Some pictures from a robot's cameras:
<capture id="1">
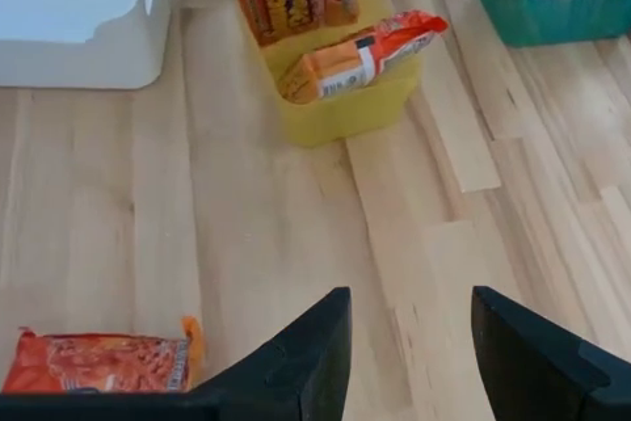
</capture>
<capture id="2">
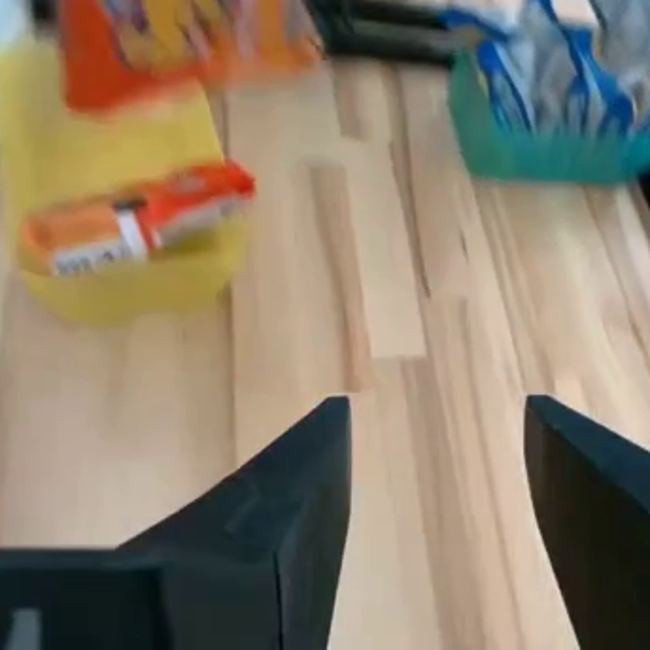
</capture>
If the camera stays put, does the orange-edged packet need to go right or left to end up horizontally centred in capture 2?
right

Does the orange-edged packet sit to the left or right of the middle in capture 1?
left

